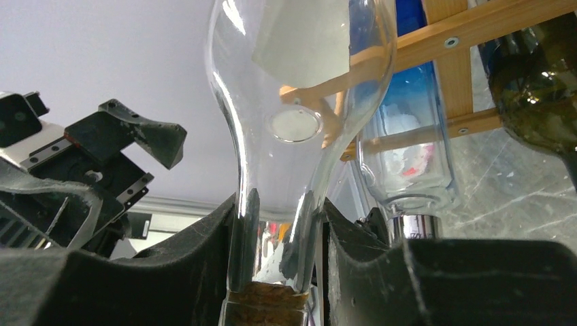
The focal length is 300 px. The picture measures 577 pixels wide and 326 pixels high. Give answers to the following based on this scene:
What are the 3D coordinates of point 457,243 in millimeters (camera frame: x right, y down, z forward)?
(19, 9, 34)

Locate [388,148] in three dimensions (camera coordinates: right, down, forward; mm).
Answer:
(63, -9, 198)

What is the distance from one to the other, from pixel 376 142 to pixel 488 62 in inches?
3.59

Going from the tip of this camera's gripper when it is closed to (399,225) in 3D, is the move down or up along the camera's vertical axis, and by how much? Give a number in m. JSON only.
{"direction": "down", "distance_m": 0.022}

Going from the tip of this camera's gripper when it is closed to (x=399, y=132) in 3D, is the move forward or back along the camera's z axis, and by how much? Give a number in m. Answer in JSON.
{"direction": "forward", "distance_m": 0.047}

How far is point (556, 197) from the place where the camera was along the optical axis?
0.800 feet

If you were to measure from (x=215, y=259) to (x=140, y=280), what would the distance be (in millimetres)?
34

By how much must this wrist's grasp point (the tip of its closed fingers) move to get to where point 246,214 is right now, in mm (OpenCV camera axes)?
(-14, 3, -28)

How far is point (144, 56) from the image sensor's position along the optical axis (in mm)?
540

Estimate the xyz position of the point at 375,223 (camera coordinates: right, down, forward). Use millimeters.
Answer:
(146, 110, 523)

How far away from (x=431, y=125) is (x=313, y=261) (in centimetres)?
12.0

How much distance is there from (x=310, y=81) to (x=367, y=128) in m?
0.115

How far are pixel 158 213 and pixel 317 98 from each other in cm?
75.9

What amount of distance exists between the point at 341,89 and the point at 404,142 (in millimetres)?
97

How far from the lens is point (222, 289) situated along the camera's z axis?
0.289 ft

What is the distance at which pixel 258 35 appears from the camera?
107 mm

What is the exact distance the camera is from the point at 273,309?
0.349ft

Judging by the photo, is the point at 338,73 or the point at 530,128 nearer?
the point at 338,73

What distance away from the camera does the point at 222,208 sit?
11.7 cm

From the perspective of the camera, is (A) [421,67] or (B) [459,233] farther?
(B) [459,233]

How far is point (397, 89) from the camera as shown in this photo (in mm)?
206

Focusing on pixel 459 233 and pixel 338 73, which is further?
pixel 459 233

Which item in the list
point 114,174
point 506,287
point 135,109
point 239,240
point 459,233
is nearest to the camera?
point 506,287

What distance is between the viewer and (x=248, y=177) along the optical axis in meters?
0.120

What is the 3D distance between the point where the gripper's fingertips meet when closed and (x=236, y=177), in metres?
0.605

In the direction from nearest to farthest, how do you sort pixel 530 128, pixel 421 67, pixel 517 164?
pixel 530 128 → pixel 421 67 → pixel 517 164

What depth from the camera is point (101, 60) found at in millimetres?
540
